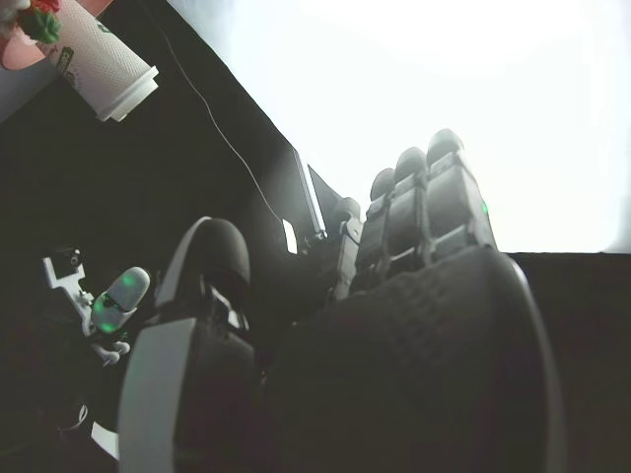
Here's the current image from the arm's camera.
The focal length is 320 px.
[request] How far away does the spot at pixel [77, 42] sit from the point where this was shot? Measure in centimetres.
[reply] Roughly 37.1 centimetres.
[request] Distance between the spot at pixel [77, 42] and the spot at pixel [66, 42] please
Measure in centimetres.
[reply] I'd say 1.2 centimetres.
